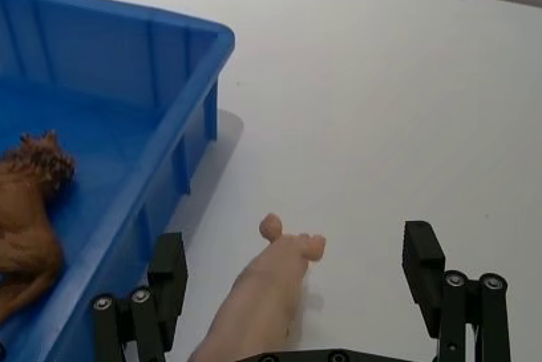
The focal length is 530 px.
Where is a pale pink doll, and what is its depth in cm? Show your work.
Pixel: (257, 288)
Edge pixels: (229, 292), (294, 327)
Span in pixels = sqrt((294 - 229)**2 + (327 - 292)**2) = 74 px
Physical span ~ 2.9 cm
Distance = focal length * physical span / span in pixels = 530 * 2.9 / 74 = 20.8 cm
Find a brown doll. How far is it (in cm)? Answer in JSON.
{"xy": [3, 222], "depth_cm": 23.7}
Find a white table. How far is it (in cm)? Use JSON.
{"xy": [494, 135], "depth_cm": 36.4}
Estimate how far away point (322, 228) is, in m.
0.29
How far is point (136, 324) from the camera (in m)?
0.14
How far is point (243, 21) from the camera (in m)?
0.45
